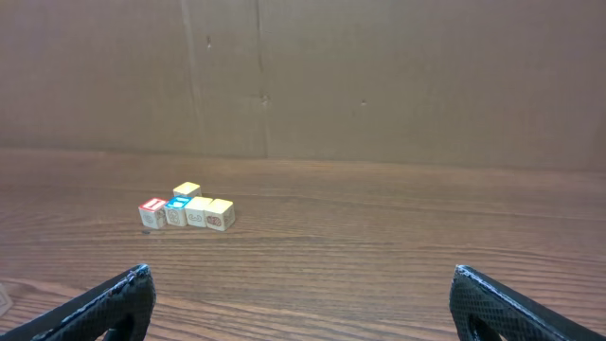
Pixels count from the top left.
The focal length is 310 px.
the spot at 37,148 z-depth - 74.6 cm
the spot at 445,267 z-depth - 35.2 cm
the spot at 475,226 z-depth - 42.1 cm
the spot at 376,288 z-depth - 32.8 cm
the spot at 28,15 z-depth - 62.2 cm
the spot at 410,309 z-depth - 30.3 cm
